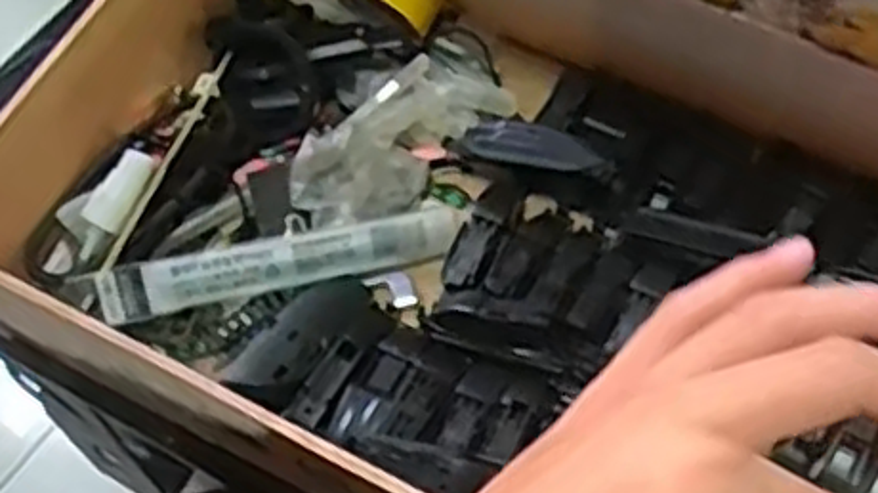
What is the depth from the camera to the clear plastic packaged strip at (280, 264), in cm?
53.0
